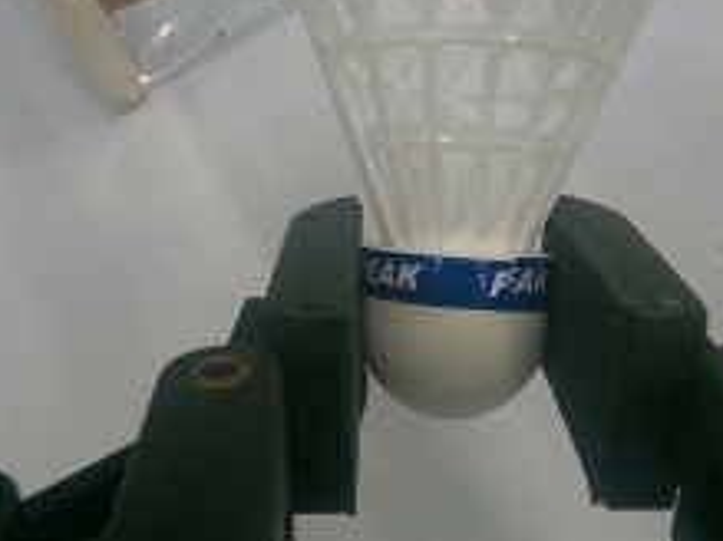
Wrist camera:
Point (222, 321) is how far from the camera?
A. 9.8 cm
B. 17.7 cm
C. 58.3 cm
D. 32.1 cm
B
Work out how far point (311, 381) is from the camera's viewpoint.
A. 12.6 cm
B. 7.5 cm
B
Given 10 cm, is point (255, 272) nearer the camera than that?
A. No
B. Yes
A
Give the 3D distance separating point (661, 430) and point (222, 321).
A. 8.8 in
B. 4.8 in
B
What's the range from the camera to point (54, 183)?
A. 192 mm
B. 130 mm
A
